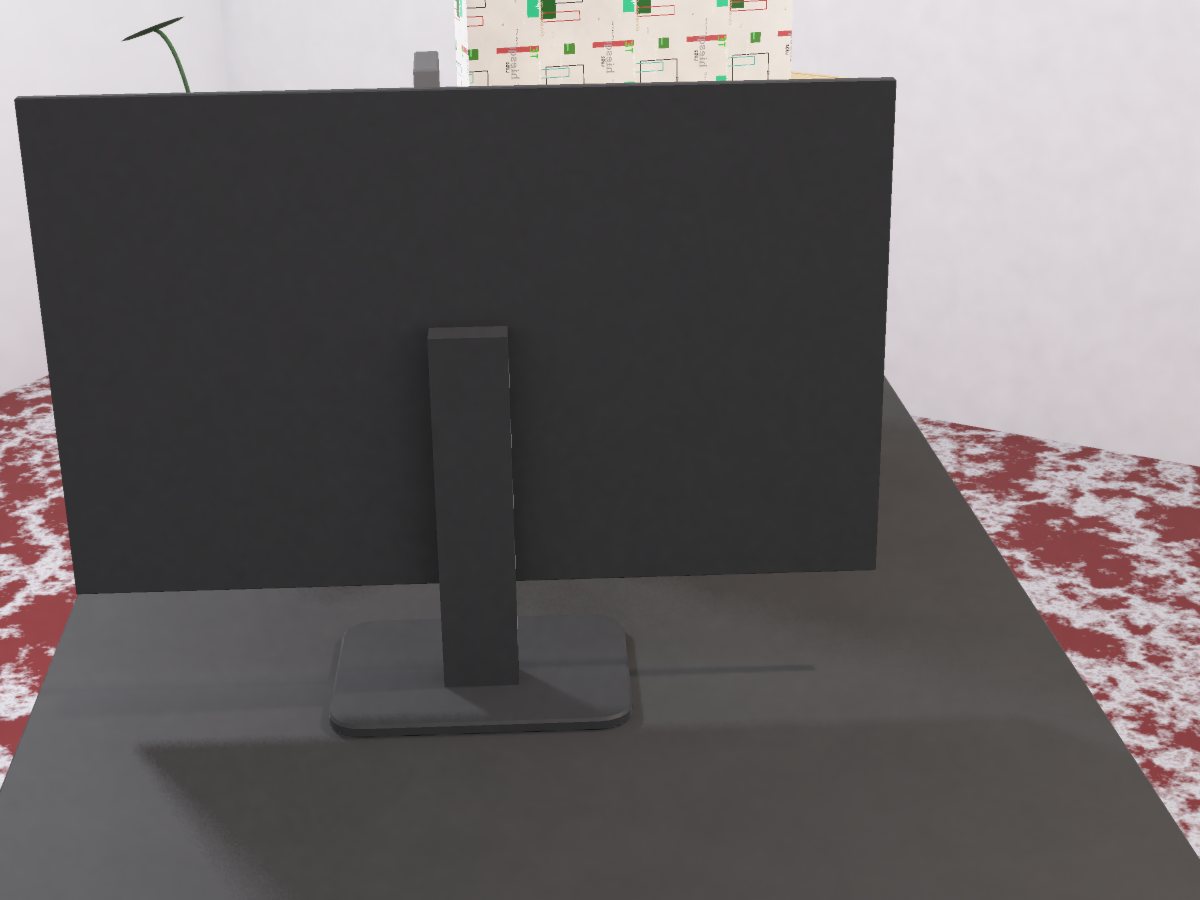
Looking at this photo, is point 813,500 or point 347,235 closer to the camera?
point 347,235

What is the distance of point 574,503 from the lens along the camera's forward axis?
1.402m

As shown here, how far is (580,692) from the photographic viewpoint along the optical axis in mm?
1412

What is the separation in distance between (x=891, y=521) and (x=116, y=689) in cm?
68.8

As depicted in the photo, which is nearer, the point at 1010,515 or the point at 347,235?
the point at 347,235

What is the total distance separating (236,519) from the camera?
1395 mm

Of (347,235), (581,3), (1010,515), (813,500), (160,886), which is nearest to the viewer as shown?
(160,886)

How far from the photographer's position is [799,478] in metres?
1.402

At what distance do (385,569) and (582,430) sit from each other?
0.180 metres

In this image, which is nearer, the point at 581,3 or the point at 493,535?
the point at 493,535

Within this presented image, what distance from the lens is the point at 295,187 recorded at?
1.308m

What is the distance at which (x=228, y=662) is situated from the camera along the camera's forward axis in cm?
148.5

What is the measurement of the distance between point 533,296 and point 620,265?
0.211ft

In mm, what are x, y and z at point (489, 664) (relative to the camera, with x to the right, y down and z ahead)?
(-81, 158, 1417)

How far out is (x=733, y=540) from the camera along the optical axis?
1.418 meters

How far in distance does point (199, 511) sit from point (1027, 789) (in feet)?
2.010

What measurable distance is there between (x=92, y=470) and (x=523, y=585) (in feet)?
1.275

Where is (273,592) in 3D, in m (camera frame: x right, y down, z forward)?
(-0.271, 0.118, 1.599)

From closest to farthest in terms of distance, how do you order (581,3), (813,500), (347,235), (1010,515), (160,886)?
(160,886) → (347,235) → (813,500) → (581,3) → (1010,515)

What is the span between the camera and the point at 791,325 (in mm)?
1359

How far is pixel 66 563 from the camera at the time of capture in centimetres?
385.1

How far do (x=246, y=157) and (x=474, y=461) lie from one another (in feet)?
0.855

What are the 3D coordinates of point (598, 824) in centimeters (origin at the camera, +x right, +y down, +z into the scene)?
(-0.1, 24.6, 126.6)
